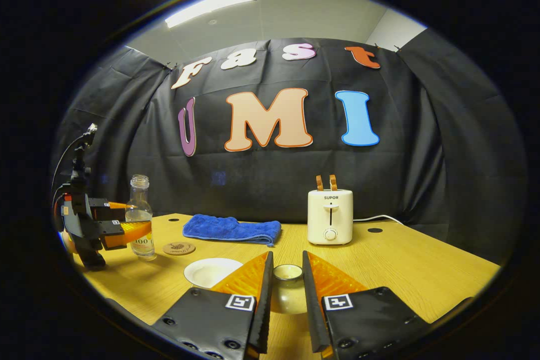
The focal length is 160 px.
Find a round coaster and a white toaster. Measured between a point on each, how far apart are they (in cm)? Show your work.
Round coaster: at (179, 248), depth ≈ 32.1 cm
White toaster: at (330, 204), depth ≈ 40.8 cm
Difference across the image ≈ 42.3 cm
Depth difference = 40.8 - 32.1 = 8.7 cm
Total distance = √(difference across the image² + depth difference²) = √(42.3² + 8.7²) = 43.2 cm
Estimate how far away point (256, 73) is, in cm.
64.2
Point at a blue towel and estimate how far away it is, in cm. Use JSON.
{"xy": [208, 228], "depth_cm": 48.2}
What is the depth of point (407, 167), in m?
0.553
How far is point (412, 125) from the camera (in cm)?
52.6
